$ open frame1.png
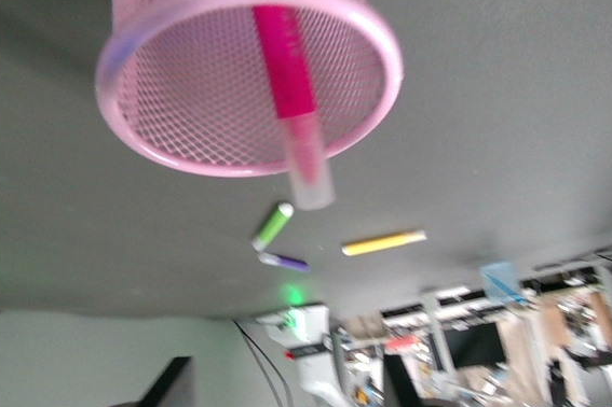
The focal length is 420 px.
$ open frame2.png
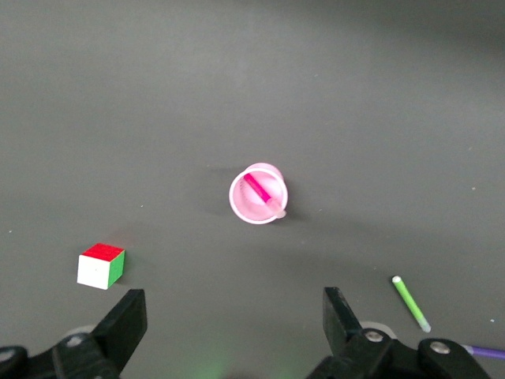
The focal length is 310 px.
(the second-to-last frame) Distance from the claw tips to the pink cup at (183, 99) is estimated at 118 mm.
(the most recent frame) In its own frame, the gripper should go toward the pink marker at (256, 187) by 13 mm right and 38 mm up.
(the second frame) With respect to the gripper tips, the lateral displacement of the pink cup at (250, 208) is 2 mm right.
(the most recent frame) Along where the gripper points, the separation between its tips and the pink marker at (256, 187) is 382 mm.
